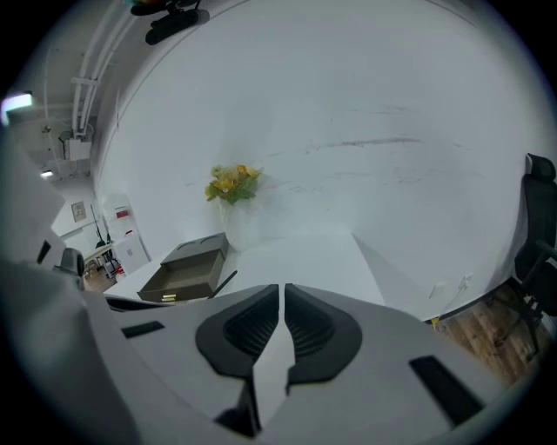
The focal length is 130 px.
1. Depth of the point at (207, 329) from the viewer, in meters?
0.043m
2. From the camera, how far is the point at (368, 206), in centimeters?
39.0cm
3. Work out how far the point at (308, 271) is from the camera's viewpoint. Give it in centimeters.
29.3cm
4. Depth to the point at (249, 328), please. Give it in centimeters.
6.3cm
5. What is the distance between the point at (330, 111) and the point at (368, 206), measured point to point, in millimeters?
327mm
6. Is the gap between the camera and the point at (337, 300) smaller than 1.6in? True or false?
False
